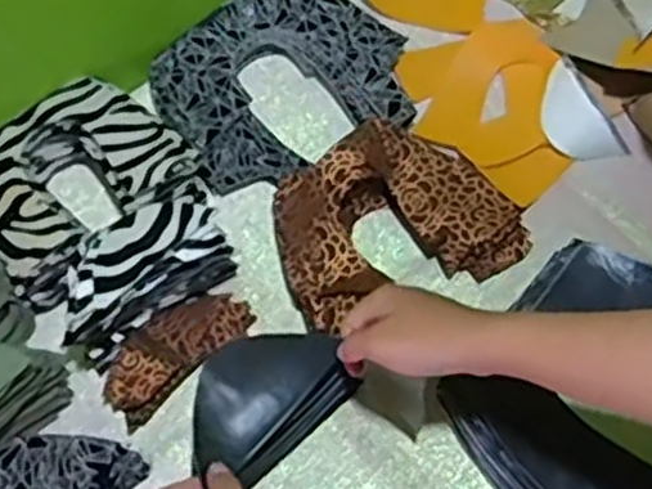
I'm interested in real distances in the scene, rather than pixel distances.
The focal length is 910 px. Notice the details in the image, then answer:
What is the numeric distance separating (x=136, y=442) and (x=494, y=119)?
0.384m

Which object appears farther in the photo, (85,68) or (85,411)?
(85,68)

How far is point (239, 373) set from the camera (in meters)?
0.632

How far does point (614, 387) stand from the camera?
0.487 metres

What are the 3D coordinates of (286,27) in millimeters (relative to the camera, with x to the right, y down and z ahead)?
(-34, -184, 776)

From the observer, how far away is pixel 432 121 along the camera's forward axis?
771mm

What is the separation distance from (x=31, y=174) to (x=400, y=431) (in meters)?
0.343

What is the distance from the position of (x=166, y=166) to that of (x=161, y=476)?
0.227 m

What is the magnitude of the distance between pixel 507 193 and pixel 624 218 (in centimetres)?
9.4

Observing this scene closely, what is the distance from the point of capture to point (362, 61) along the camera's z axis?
2.487 feet

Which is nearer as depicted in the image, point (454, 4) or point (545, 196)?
point (545, 196)

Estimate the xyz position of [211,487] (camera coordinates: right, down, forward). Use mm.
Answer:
(-71, 151, 573)

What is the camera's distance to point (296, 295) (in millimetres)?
685

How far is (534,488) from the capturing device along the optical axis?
1.986 ft

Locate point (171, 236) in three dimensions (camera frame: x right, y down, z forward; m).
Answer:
(-0.109, -0.006, 0.649)

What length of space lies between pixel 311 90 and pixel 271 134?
6.1cm

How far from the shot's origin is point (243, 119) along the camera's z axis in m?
0.749

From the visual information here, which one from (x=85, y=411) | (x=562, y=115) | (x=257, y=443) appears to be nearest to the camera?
(x=257, y=443)

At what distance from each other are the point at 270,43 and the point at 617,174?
0.309 m

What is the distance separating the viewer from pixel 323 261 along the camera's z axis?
67.3 cm

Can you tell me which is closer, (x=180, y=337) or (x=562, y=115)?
(x=180, y=337)

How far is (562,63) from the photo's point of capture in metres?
0.748

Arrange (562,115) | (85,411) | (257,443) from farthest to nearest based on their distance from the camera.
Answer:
(562,115), (85,411), (257,443)
